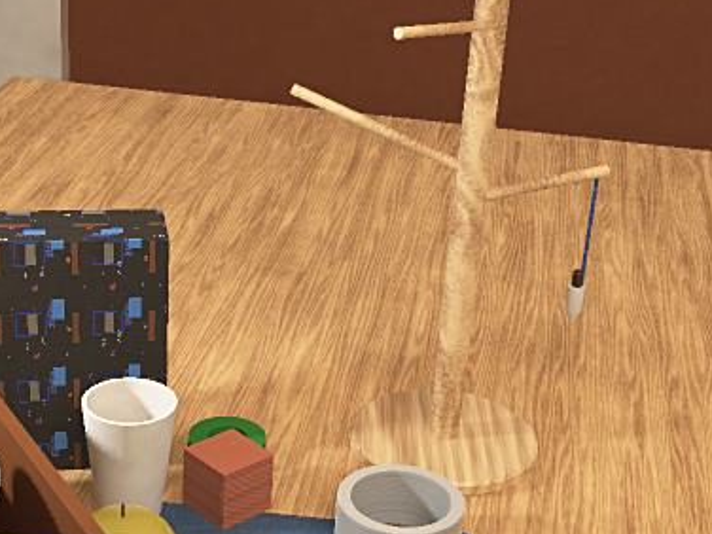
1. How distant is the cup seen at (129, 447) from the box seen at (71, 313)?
roughly 12.1 cm
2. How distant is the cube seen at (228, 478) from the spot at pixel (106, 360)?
roughly 13.9 cm
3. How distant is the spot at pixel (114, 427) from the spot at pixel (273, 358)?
roughly 33.3 cm
